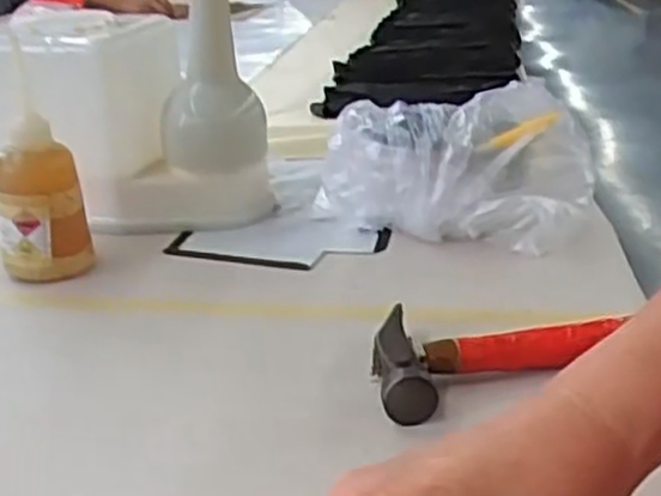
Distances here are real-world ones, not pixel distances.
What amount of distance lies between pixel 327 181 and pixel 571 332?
25.6 centimetres

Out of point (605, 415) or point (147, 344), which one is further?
point (147, 344)

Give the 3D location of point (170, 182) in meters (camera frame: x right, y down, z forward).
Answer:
(-0.130, -0.053, 0.690)

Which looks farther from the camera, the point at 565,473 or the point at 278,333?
the point at 278,333

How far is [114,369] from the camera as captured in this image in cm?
50.1

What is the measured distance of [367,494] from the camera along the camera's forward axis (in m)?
0.259

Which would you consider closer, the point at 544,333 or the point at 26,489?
the point at 26,489

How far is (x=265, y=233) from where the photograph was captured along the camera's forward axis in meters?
0.692

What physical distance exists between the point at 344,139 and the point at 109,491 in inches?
13.64

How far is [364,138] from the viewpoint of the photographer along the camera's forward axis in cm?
65.7

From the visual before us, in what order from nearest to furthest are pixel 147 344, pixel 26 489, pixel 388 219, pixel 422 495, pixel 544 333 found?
pixel 422 495 < pixel 26 489 < pixel 544 333 < pixel 147 344 < pixel 388 219

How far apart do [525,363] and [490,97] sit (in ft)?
0.836

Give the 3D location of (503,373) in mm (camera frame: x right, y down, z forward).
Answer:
(96, 70, 473)

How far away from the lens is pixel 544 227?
626 millimetres

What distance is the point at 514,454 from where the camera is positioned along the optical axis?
260 mm

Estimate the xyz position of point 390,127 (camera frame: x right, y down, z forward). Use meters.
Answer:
(0.046, -0.092, 0.652)

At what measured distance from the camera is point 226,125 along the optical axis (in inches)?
27.38

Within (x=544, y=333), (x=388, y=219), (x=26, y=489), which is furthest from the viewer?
(x=388, y=219)

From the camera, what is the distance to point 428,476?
261 millimetres

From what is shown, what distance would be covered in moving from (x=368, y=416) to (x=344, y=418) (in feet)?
0.042

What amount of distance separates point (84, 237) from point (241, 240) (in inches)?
4.74

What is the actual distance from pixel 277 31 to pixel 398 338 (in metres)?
1.493

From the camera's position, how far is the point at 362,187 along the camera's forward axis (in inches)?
26.10
